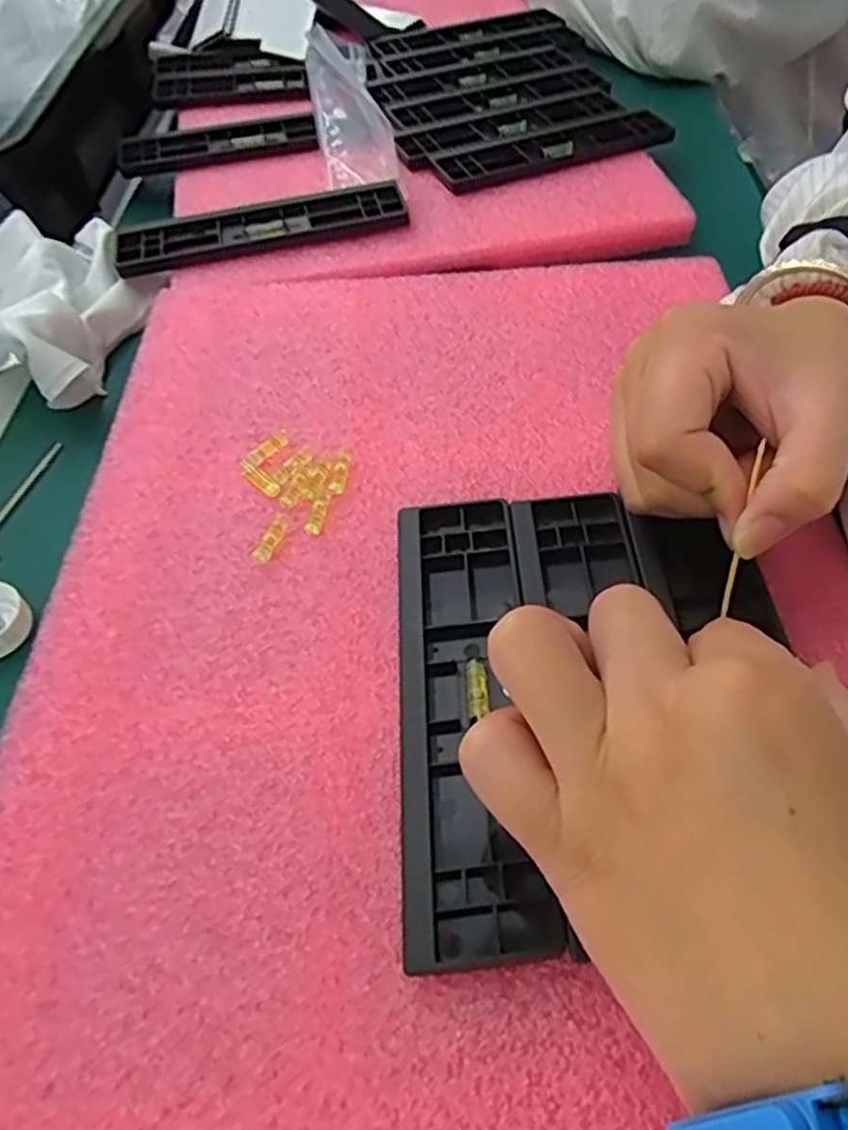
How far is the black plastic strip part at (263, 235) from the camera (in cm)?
42.0
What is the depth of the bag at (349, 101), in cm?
48.6
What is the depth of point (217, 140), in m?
0.484
